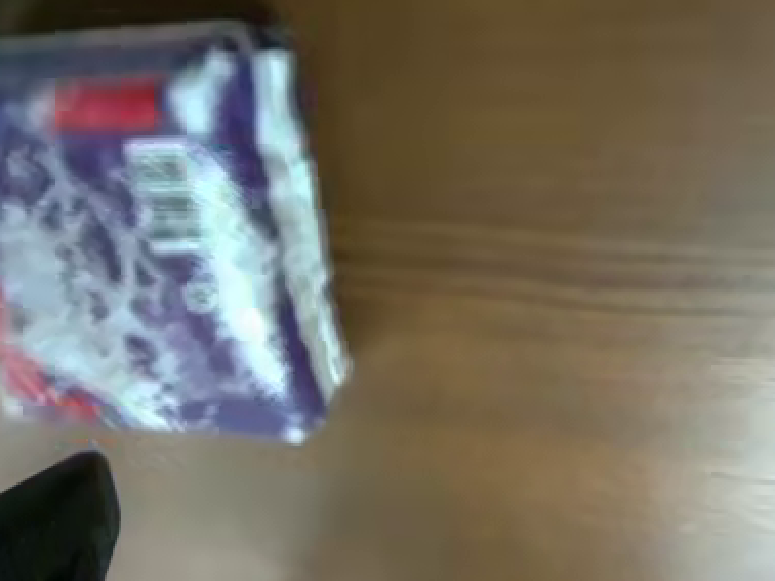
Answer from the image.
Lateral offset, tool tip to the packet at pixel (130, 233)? Left: 0.095 m.
